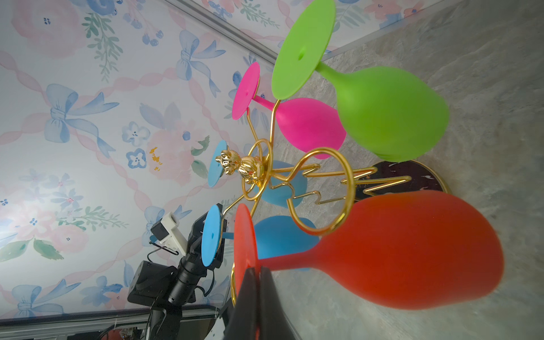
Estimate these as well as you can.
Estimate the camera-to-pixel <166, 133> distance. That's 636 millimeters.
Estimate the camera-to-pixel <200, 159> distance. That's 700 millimeters.
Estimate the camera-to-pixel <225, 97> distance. That's 710 millimeters.
